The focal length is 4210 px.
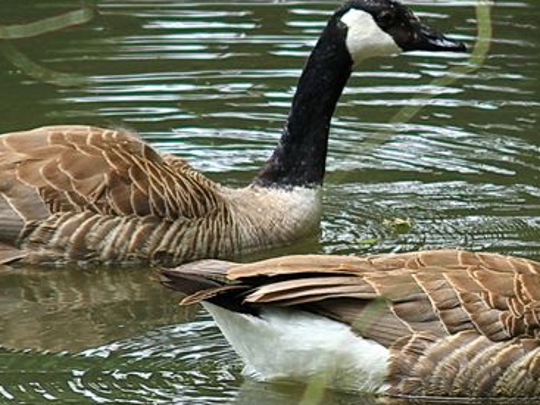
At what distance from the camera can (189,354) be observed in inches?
843

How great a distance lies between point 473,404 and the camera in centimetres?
2033

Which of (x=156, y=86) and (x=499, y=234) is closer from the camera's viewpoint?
(x=499, y=234)

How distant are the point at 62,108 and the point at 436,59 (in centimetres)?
404

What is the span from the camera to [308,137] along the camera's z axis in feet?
85.7

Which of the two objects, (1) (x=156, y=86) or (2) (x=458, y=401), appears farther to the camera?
(1) (x=156, y=86)

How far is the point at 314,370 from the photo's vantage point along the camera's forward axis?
2001cm

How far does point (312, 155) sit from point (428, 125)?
9.95 ft

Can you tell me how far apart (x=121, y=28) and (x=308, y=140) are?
6769 millimetres

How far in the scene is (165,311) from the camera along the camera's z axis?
75.5 feet

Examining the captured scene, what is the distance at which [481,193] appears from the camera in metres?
26.2

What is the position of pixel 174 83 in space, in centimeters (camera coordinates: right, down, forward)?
(-69, -87, 3066)

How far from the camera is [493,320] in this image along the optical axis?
20.2 meters

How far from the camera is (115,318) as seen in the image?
74.5ft

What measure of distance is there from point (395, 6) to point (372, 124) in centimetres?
316

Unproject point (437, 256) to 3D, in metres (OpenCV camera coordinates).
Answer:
(0.82, 0.27, 20.67)

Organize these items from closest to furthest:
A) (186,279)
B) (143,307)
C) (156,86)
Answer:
(186,279), (143,307), (156,86)

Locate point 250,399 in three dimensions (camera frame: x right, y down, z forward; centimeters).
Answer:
(-9, 94, 2007)

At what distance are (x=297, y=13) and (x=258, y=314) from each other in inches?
531

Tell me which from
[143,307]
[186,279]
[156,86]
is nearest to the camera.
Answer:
[186,279]

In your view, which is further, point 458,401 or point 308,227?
point 308,227

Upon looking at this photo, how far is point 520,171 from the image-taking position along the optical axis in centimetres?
2692

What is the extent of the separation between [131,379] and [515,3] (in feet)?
45.5
